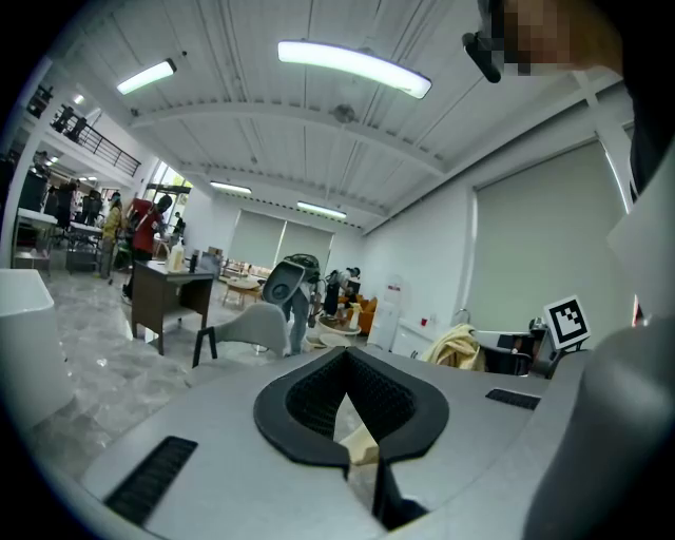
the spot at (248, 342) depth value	0.90m.
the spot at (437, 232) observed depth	2.06m.
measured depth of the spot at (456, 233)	1.71m.
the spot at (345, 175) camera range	2.72m.
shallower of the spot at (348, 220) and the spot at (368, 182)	The spot at (368, 182).
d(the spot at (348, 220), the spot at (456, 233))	3.43m.
